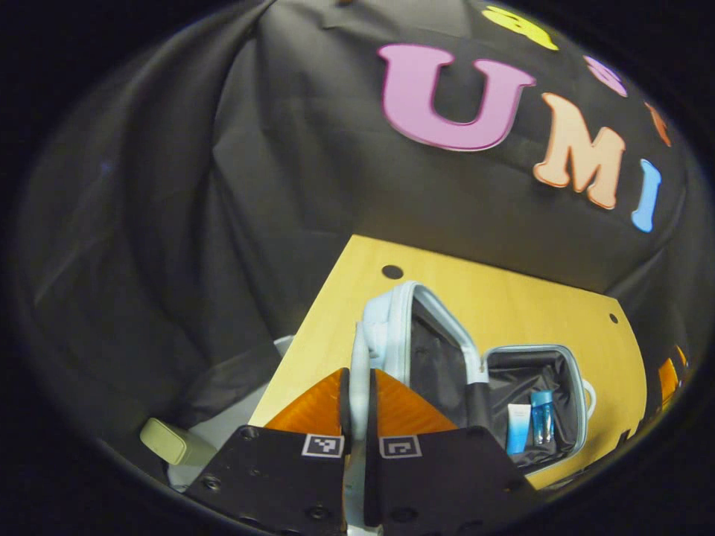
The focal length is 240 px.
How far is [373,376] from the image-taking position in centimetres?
12.5

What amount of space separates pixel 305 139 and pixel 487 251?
614 mm

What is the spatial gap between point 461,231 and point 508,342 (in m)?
0.355

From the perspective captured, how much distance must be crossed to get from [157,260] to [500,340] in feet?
2.780

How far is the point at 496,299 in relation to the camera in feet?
1.737

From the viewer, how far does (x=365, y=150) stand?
0.502 m

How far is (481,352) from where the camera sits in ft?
1.323

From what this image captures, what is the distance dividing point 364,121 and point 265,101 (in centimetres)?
27.2

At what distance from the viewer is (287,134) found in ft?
1.630

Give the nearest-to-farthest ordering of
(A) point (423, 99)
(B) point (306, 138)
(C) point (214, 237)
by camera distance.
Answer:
(A) point (423, 99)
(B) point (306, 138)
(C) point (214, 237)

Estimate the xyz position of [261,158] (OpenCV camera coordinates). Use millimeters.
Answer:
(-264, -343, 554)

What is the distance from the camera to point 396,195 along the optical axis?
22.70 inches

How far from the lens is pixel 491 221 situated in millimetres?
560

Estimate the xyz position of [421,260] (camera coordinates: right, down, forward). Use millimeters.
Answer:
(174, -22, 633)

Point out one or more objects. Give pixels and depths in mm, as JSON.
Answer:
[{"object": "lid handle", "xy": [360, 365], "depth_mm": 130}]

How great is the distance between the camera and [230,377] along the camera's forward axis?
746 mm

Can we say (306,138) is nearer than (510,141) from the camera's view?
No

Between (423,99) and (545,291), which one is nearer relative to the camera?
(423,99)
